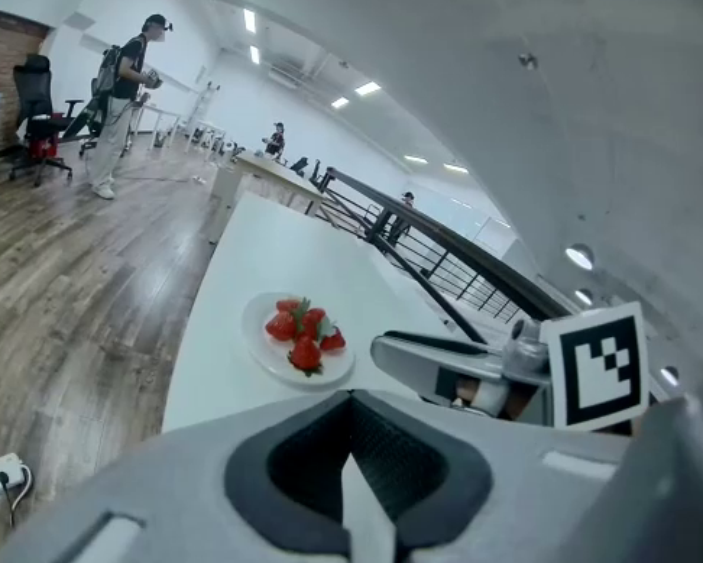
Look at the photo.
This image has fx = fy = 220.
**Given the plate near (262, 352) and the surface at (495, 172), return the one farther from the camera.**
surface at (495, 172)

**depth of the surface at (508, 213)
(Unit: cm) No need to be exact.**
373

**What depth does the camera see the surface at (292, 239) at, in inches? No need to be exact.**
21

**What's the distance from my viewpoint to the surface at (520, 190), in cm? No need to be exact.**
315

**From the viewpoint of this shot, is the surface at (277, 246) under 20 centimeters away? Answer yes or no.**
no

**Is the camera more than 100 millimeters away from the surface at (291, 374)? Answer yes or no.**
yes

